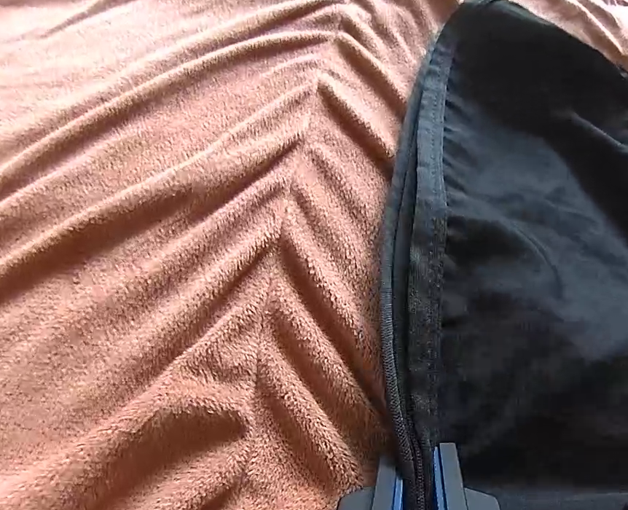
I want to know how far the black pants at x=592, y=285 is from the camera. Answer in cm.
14.9 cm.

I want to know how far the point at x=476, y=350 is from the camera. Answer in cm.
13.1 cm.

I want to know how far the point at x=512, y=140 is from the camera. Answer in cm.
19.0 cm.

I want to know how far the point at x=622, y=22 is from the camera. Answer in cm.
28.9 cm.

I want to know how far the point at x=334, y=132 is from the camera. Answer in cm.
17.8 cm.

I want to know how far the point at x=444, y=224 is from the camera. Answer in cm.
14.5 cm.

